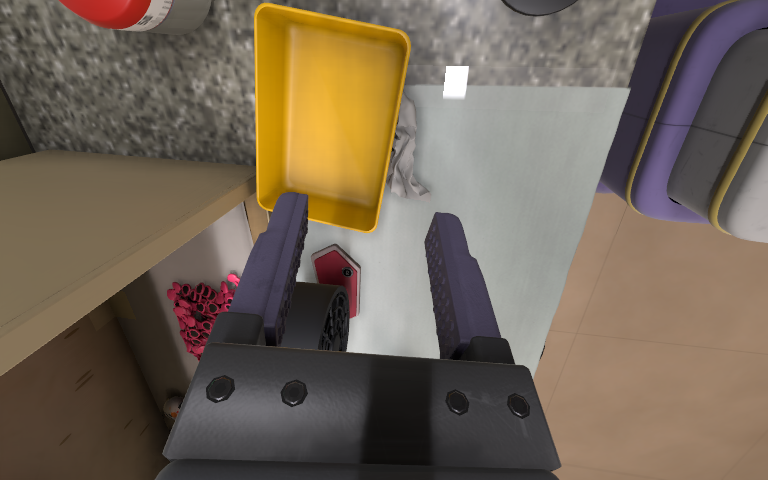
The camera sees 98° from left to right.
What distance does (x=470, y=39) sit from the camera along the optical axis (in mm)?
195

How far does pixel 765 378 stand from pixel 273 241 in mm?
1807

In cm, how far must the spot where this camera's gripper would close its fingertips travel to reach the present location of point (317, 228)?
15.0

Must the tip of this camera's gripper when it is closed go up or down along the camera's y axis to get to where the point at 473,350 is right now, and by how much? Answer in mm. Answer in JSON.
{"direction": "down", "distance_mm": 37}

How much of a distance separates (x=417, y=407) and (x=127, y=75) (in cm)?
29.5

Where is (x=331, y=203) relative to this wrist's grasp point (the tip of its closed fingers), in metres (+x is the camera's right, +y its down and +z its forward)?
(-0.034, -0.019, 0.118)

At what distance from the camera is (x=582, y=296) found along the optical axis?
1121 millimetres

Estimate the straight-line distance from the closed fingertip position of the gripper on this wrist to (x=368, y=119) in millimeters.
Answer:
118

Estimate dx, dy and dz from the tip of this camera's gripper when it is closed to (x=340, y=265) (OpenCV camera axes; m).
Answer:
(-0.031, 0.029, 0.147)

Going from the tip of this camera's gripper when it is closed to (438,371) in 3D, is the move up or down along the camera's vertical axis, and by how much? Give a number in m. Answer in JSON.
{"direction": "down", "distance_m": 0.036}

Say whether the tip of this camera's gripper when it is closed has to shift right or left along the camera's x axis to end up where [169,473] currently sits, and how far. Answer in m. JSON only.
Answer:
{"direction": "left", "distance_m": 0.027}

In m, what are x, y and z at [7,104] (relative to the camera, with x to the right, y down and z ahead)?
(-0.292, -0.105, 0.258)

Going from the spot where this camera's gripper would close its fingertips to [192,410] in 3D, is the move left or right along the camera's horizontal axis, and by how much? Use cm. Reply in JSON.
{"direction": "left", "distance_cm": 2.7}

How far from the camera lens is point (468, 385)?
2.69 inches

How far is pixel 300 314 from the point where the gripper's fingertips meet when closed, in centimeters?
10.7

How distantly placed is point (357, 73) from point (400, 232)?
0.381ft

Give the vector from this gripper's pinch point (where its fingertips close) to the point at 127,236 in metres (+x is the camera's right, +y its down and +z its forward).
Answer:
(-0.112, 0.007, 0.022)

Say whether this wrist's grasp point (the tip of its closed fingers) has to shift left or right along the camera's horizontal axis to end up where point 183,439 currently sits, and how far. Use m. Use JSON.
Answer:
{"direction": "left", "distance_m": 0.027}

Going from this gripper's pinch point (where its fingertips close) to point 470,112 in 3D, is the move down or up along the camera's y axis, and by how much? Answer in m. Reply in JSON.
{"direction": "up", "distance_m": 0.074}

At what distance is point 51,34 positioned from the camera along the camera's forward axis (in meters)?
0.23
